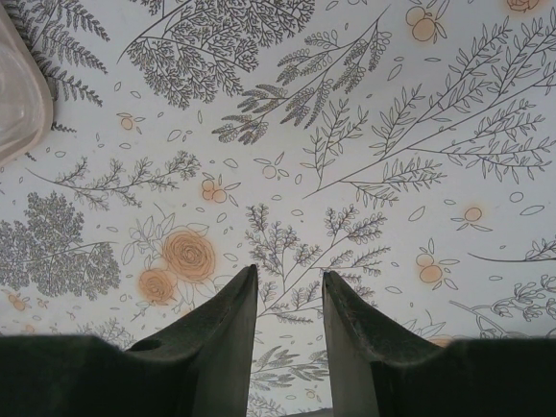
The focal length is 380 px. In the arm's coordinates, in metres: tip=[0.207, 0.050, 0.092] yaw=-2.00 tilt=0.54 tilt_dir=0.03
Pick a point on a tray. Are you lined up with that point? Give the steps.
Tray: at (9, 86)
Where the gripper would land: (327, 210)
Offset right in the image ≈ -0.195 m
Offset up in the image ≈ 0.067 m
Image right, in the arm's axes = (cos(yaw), sin(yaw)) = (cos(-2.00), sin(-2.00)) = (-0.416, -0.909)
Image up, in the arm's axes = (-sin(yaw), cos(yaw)) = (0.909, -0.416)
Move = offset right * image right + offset up * image up = -0.195 * (-0.416, -0.909) + 0.067 * (0.909, -0.416) = (0.142, 0.149) m
Target = tip + move = (0.207, 0.050) + (0.142, 0.149) = (0.349, 0.199) m
Distance to move = sqrt(0.142^2 + 0.149^2) = 0.206 m
Lined up (within 0.02 m)? 0.206 >= 0.02, so no
